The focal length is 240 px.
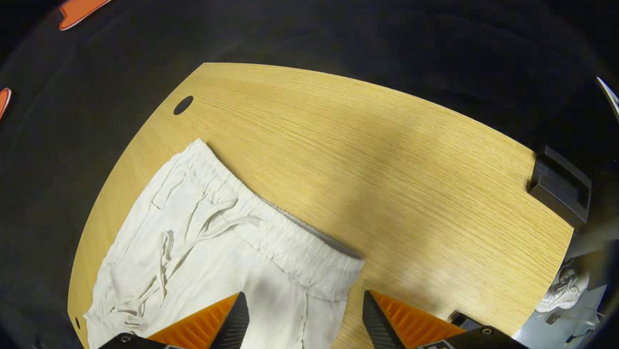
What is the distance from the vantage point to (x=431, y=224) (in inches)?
6.49

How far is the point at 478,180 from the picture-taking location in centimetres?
16.7

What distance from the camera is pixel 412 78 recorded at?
26.11 inches

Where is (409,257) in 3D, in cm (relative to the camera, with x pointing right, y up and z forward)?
(8.0, -7.2, 15.8)

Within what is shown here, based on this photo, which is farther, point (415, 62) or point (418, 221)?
point (415, 62)

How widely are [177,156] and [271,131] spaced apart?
140mm

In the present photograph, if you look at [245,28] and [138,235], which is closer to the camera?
[138,235]

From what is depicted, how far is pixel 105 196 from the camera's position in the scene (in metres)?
0.383

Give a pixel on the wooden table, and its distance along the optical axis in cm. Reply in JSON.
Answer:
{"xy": [382, 172], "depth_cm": 20.1}

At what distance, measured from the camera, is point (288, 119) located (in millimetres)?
272

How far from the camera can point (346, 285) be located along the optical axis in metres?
0.149

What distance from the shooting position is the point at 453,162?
0.600 feet

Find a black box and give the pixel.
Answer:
(559, 175)

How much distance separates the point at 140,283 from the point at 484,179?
42.6 centimetres

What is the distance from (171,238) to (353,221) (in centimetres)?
20.9

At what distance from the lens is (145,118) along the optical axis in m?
0.435

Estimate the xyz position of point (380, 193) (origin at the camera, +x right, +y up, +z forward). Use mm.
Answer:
(62, -18, 192)

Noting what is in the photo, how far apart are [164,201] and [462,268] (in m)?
0.345

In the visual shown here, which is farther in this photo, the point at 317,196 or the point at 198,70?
the point at 198,70
